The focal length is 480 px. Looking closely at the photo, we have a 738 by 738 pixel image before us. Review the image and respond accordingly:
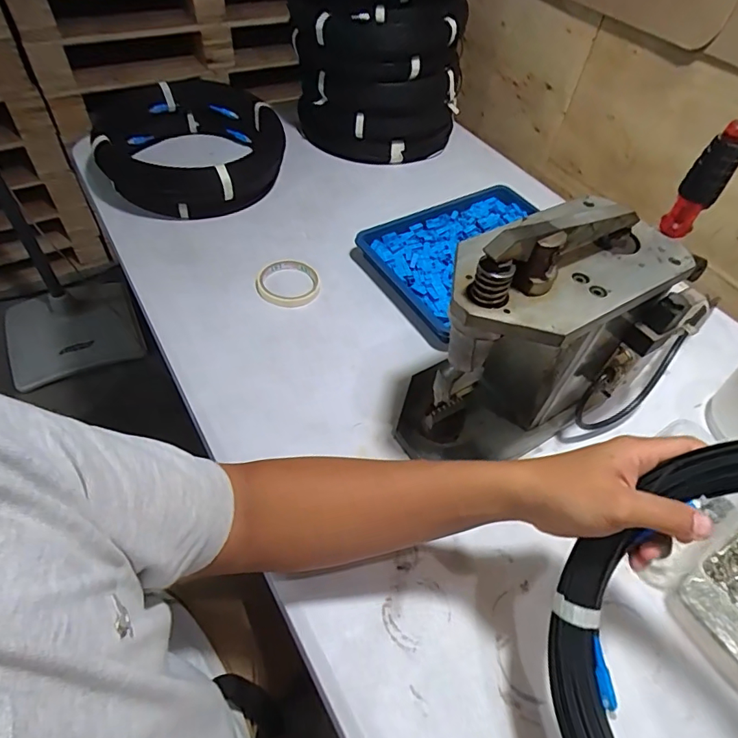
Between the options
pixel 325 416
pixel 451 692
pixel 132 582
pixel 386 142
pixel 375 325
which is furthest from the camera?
pixel 386 142

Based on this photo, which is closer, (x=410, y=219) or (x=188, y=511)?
(x=188, y=511)

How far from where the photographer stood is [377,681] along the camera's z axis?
0.41 metres

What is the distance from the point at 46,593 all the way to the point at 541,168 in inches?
44.75

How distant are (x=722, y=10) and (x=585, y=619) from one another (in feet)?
2.71

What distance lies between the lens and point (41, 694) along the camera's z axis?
7.82 inches

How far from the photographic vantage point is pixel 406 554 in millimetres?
482

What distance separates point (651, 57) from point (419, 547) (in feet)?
2.72

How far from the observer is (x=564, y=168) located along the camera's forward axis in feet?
3.26

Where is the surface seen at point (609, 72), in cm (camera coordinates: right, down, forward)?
(42.1, -51.8, 84.5)

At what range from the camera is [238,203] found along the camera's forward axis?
0.77 metres

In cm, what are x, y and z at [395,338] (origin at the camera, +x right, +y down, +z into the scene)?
(3.5, -4.1, 65.2)

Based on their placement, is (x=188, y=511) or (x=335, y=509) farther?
(x=335, y=509)

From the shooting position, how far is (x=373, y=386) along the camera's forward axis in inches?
23.84

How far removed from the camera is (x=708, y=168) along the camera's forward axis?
0.43 meters

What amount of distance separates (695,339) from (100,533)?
0.76 meters

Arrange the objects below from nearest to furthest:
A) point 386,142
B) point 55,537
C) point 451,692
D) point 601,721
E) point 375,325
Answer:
point 55,537 → point 601,721 → point 451,692 → point 375,325 → point 386,142

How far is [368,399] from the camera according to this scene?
0.59 meters

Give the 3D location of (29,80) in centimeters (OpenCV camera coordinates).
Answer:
(-85.6, -72.8, 122.0)

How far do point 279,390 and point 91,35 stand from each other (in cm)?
113.3

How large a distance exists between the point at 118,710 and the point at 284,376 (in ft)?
1.32

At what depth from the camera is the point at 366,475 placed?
15.51 inches

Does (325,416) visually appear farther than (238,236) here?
No
